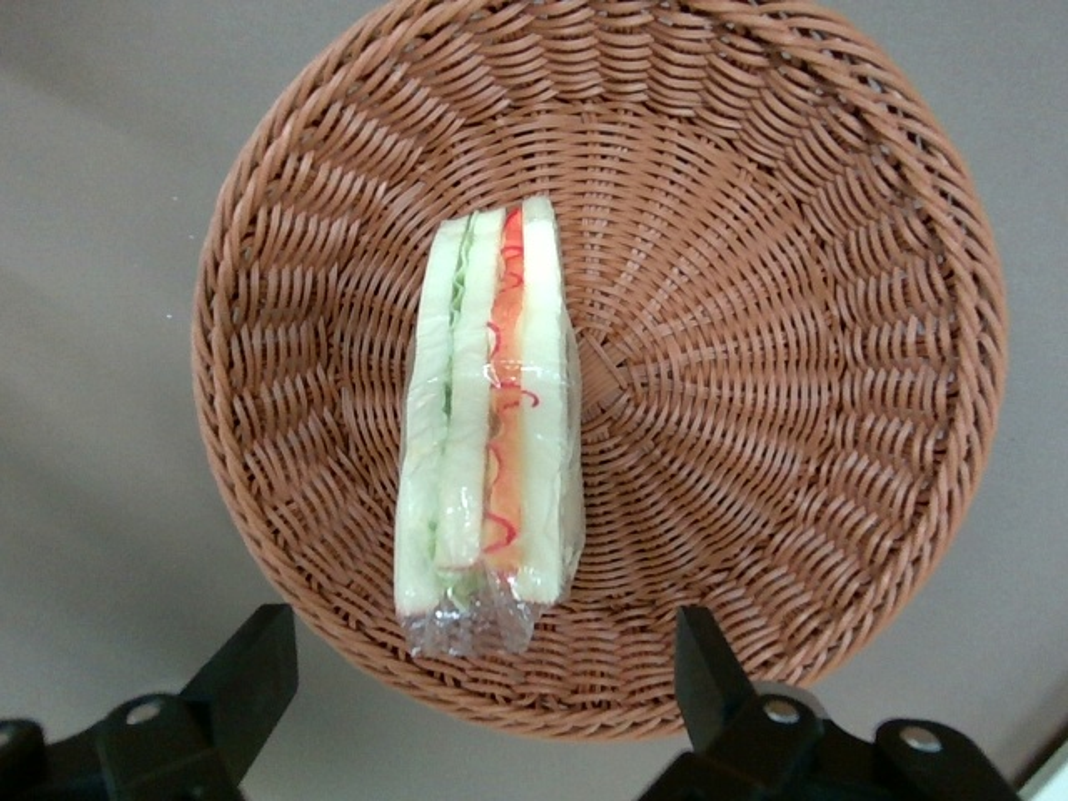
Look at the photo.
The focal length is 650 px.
A grasp on the triangular white-bread sandwich seen at column 491, row 476 requires a jaw opening of about fifty millimetres.
The range from the camera to the triangular white-bread sandwich seen at column 491, row 476 is one hundred eighty-five millimetres.
